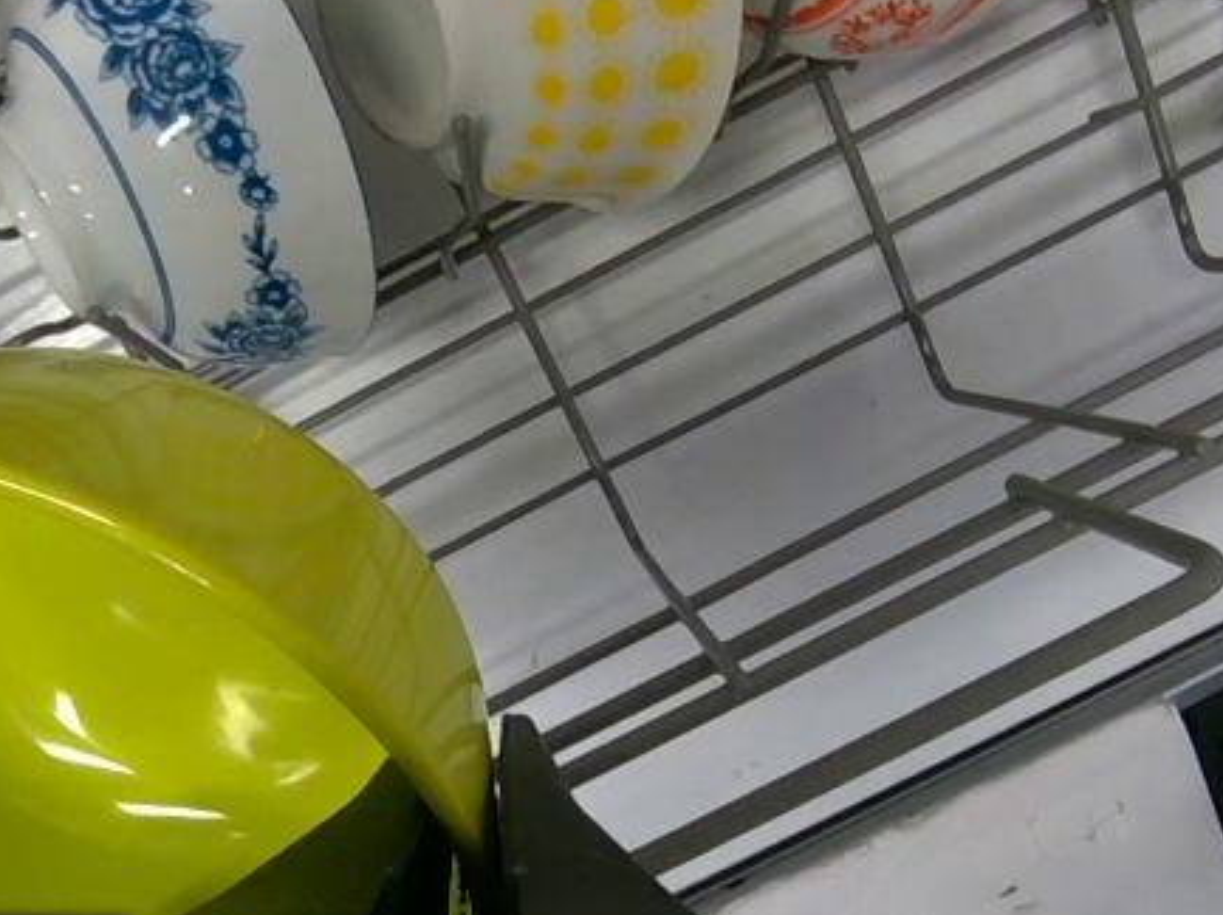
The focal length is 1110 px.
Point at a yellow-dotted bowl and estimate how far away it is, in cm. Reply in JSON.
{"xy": [580, 38], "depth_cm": 23.2}
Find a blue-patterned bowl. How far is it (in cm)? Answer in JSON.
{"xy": [168, 151], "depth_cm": 22.8}
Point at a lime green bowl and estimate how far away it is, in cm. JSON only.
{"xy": [4, 631], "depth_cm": 16.7}
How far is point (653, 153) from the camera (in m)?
0.263
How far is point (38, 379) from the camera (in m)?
0.113
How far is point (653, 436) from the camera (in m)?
0.368
